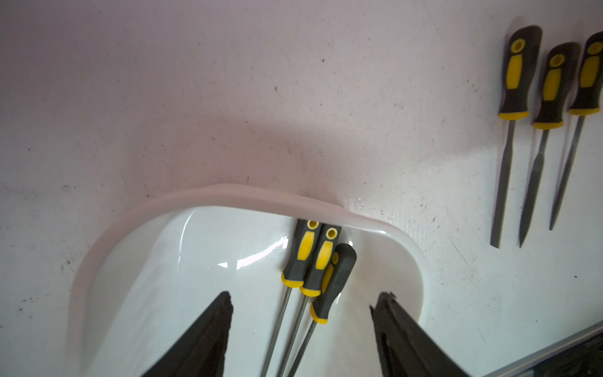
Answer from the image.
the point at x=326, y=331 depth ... 19 cm
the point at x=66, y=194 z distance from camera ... 12 cm
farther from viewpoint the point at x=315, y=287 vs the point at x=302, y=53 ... the point at x=315, y=287
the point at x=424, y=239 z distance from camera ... 19 cm
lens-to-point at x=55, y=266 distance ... 13 cm
